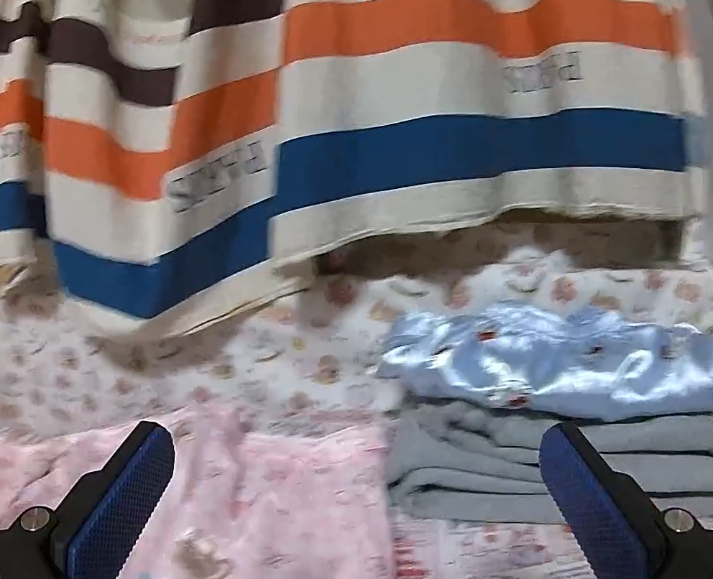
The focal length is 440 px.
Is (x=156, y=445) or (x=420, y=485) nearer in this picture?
(x=156, y=445)

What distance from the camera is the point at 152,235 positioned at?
0.442m

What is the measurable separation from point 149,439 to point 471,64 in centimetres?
42.3

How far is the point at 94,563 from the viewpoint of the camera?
6.0cm

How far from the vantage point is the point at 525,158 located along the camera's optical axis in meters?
0.481

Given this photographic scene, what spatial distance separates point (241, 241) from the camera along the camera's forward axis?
0.481m

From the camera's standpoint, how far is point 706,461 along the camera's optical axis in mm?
226

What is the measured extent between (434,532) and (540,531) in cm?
7.6

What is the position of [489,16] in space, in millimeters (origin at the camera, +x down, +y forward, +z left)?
(-305, 408, -147)

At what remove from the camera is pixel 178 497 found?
0.298m

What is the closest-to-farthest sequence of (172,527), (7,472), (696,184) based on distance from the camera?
(172,527) → (7,472) → (696,184)

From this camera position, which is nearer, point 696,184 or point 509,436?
point 509,436

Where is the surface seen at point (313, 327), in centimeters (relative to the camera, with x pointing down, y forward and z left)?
(4.2, 49.4, 4.8)

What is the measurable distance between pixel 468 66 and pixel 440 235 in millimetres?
242

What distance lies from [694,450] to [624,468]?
60mm

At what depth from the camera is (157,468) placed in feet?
0.307

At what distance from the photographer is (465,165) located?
1.300 feet

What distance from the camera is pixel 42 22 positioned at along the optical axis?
1.369 feet

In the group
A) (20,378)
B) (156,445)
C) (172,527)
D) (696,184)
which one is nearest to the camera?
(156,445)

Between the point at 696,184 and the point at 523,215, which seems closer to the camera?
the point at 696,184

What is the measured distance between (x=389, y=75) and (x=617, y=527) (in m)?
0.410

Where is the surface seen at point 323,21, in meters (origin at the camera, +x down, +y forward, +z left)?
(-0.259, 0.371, 0.032)

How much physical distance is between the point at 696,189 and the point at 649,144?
0.082 m
